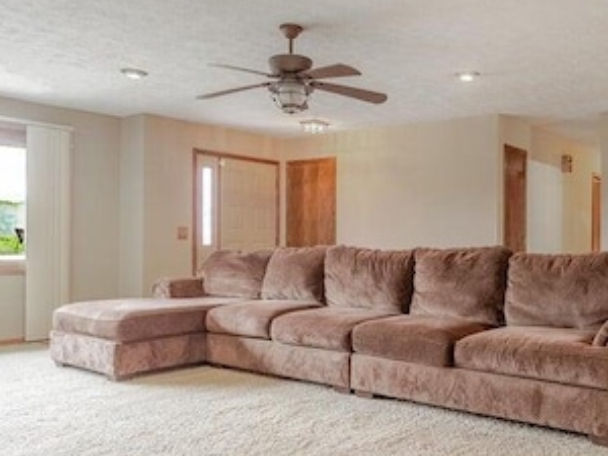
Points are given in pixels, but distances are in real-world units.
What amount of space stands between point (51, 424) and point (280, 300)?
6.45 feet

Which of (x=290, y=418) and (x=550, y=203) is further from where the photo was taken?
(x=550, y=203)

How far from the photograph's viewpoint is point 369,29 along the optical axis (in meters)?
3.75

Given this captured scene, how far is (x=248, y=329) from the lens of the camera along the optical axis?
4506mm

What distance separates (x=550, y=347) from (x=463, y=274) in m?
1.12

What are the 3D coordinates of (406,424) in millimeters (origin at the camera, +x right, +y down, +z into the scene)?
(576, 1093, 3146)

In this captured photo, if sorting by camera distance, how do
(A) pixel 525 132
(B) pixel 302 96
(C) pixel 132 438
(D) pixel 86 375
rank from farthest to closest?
(A) pixel 525 132 → (D) pixel 86 375 → (B) pixel 302 96 → (C) pixel 132 438

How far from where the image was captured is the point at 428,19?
352cm

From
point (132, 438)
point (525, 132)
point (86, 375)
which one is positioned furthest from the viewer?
point (525, 132)

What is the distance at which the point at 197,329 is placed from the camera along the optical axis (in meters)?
4.87

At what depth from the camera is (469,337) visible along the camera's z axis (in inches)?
130

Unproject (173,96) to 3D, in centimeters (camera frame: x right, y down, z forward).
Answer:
(-118, -124, 593)

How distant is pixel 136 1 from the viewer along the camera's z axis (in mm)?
3591

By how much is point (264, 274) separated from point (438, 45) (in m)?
2.52

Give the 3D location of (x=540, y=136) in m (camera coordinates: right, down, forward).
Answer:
(2.93, -1.13, 6.82)

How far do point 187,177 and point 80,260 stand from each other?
4.74ft

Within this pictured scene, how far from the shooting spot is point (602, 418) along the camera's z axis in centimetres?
260

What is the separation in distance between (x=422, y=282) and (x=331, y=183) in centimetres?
355

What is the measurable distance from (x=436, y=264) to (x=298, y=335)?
3.62ft

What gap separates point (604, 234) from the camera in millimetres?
5478

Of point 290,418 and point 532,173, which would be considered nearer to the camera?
point 290,418

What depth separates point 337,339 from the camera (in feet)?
12.8
